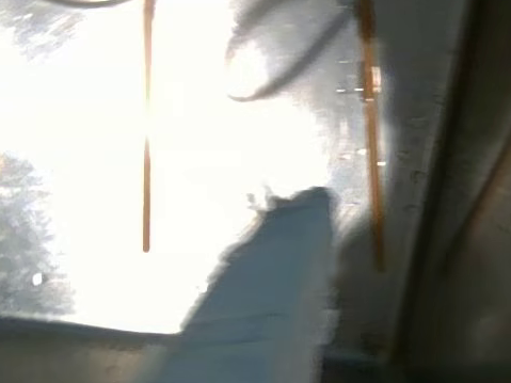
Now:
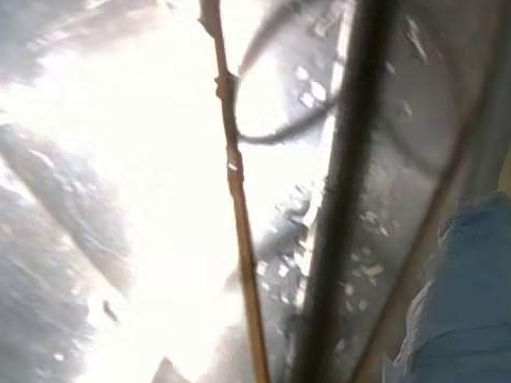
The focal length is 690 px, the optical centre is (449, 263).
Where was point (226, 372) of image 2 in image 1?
[349, 256]
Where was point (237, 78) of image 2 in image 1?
[376, 6]
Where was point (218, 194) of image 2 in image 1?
[355, 102]
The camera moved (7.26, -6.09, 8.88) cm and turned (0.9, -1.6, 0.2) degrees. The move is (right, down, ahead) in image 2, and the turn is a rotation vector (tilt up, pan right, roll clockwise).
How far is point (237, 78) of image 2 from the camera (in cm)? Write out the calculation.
In image 1: (376, 6)
Lens distortion: small
Without the rotation = (376, 6) rotated by (-0.9, 1.6, -0.2) degrees = (395, 19)
Parallax in x = 395 - 237 = 158 px
Pixels from centre = 395 - 449 = -54 px
Depth = (focal length * move right - pixels from centre * move ahead) / parallax = (690 * 7.26 - (-54) * 8.88) / 158 = (5009.4 - (-479.52)) / 158 = 5488.92 / 158 = 34.7 cm
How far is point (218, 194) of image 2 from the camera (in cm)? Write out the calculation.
In image 1: (355, 102)
Lens distortion: small
Without the rotation = (355, 102) rotated by (-0.9, 1.6, -0.2) degrees = (374, 114)
Parallax in x = 374 - 218 = 156 px
Pixels from centre = 374 - 449 = -75 px
Depth = (focal length * move right - pixels from centre * move ahead) / parallax = (690 * 7.26 - (-75) * 8.88) / 156 = (5009.4 - (-666)) / 156 = 5675.4 / 156 = 36.4 cm
